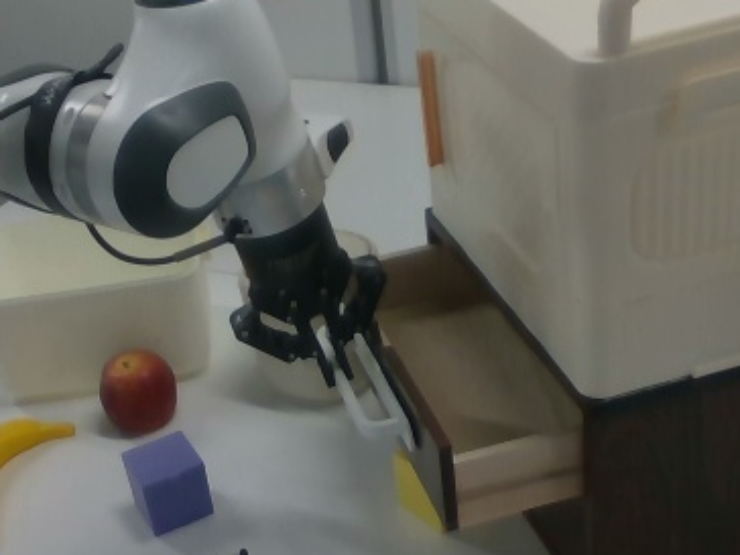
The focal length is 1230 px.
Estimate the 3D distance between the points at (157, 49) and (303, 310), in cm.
25.5
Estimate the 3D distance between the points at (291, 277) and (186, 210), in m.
0.151
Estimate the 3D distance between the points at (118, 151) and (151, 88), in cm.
4.7
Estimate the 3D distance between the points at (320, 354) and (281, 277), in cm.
10.4
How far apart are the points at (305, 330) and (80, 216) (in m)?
0.225
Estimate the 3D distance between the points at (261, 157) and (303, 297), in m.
0.149
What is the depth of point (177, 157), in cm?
75.8
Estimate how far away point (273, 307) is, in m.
0.953
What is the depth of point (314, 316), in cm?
96.9
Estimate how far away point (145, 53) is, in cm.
77.1
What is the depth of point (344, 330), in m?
0.985
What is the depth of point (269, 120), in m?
0.828
